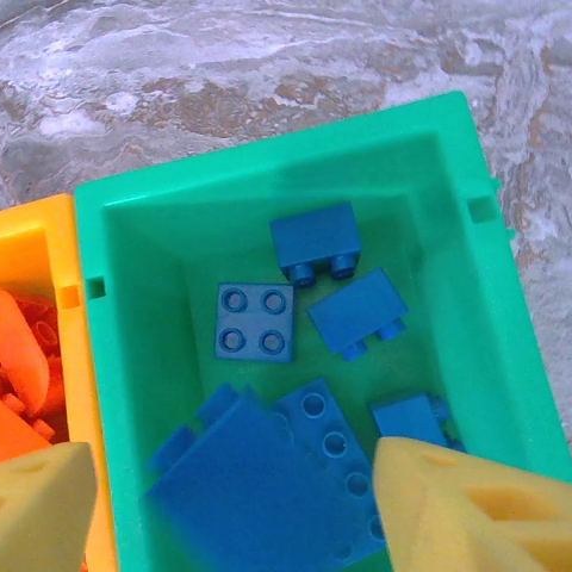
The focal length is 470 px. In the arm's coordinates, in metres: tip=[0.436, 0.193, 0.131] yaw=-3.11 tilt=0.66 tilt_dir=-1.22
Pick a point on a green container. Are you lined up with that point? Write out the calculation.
Green container: at (157, 262)
Where the gripper would land if it went straight down: (289, 418)
Offset right in the picture ≈ -0.046 m
Offset up in the picture ≈ 0.060 m
Picture right, in the arm's axes = (cos(yaw), sin(yaw)) = (cos(-3.11), sin(-3.11)) = (-1.000, -0.032)
Picture up, in the arm's axes = (-sin(yaw), cos(yaw)) = (0.032, -1.000)
Move = offset right × picture right + offset up × picture up = -0.046 × (-1.000, -0.032) + 0.060 × (0.032, -1.000) = (0.048, -0.059) m
New position = tip + move = (0.436, 0.193) + (0.048, -0.059) = (0.484, 0.134) m
Distance to move = √(0.048² + (-0.059)²) = 0.076 m
Lined up (within 0.02 m)? 0.076 ≥ 0.02, so no
